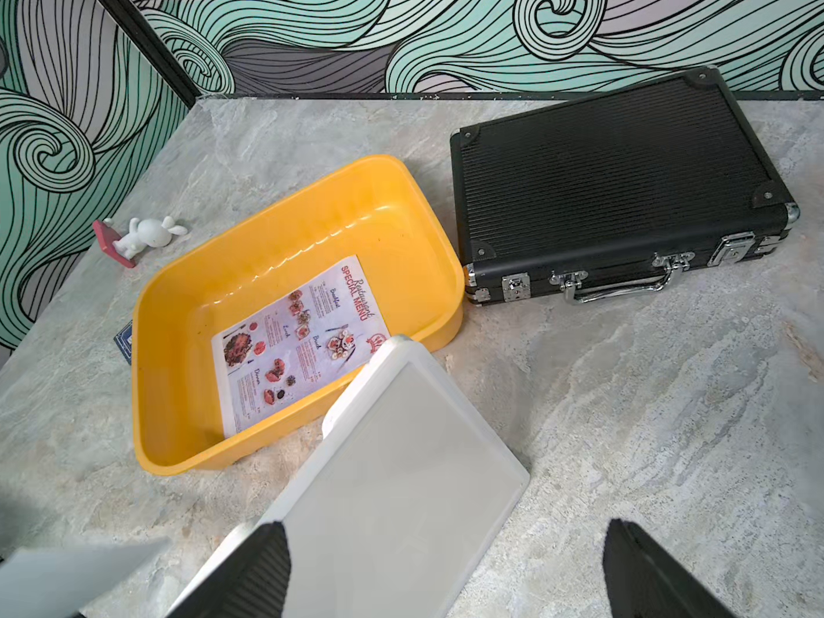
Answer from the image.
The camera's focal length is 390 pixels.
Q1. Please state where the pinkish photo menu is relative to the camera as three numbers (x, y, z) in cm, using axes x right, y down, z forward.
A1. [-15.8, 1.7, 46.2]

